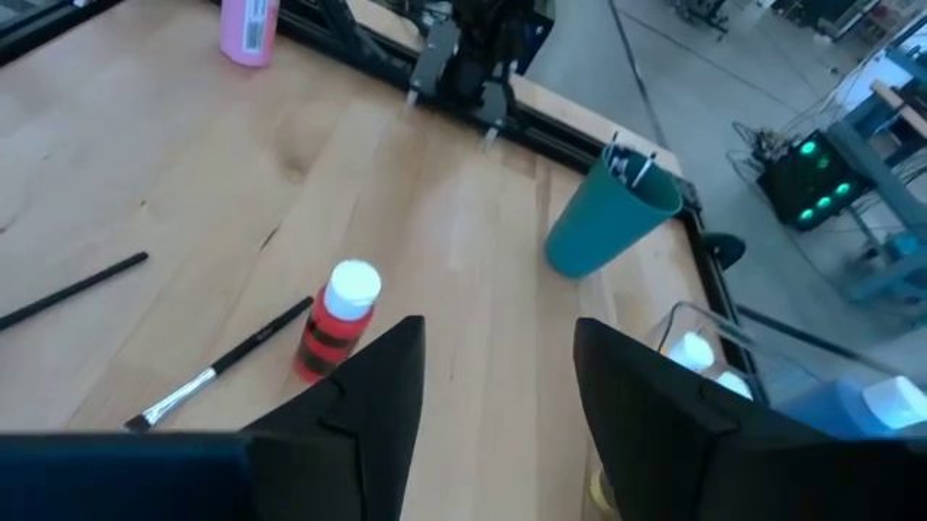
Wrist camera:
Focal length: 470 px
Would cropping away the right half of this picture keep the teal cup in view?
no
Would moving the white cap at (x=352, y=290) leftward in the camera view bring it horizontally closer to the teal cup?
no
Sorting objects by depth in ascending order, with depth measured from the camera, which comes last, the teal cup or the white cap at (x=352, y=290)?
the teal cup
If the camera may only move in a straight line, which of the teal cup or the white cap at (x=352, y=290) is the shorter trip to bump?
the white cap
